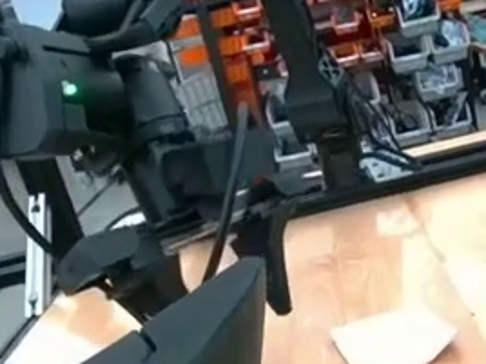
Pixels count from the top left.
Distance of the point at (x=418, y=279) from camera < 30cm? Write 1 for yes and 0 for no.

0

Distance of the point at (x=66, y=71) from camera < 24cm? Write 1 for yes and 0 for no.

0

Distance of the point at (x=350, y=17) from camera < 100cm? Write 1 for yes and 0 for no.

0

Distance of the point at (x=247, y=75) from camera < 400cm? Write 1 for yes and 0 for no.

1

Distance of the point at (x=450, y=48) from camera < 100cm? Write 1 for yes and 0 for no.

0

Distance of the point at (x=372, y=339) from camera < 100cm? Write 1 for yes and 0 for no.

1

